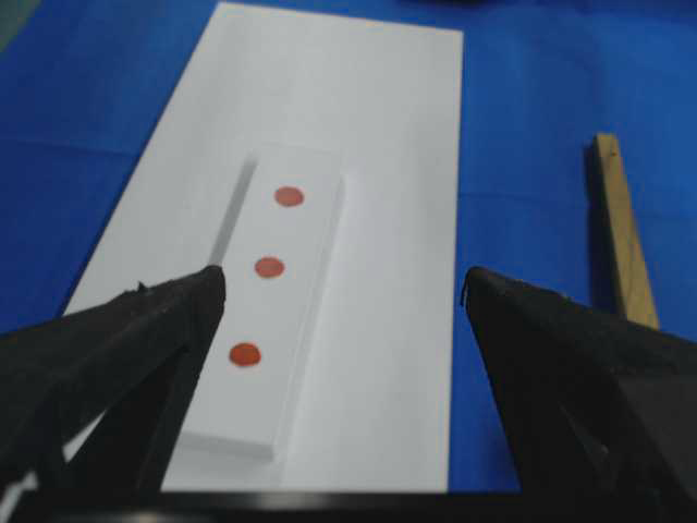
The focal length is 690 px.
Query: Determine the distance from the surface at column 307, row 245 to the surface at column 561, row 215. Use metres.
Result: 0.183 metres
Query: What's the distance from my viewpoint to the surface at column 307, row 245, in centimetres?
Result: 41.8 centimetres
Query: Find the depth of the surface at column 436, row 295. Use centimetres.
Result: 42.1 centimetres
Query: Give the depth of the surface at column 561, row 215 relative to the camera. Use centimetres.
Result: 47.7 centimetres
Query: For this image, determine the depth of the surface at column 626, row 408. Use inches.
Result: 3.5 inches
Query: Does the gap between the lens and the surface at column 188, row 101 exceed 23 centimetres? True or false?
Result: true
